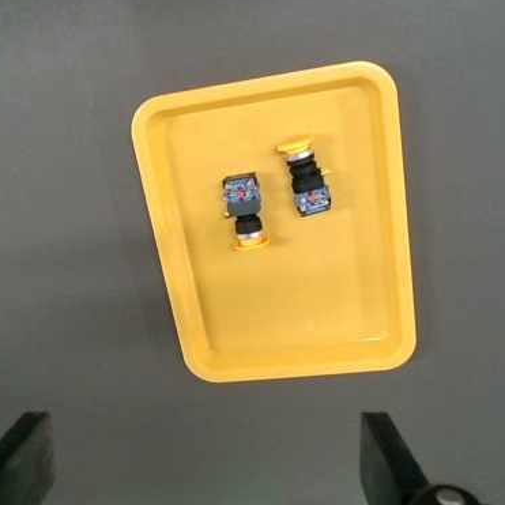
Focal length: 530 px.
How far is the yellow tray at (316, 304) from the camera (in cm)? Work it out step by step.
Physical span ≈ 33.4 cm
Opposite edges: (261, 78), (286, 375)
Span in the image = sqrt((286 - 261)^2 + (375 - 78)^2) = 298 px
Distance from the camera = focal length * physical span / span in the image = 530 * 33.4 / 298 = 59.4 cm
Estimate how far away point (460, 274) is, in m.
0.57
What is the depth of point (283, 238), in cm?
58.8
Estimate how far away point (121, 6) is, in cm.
53.3
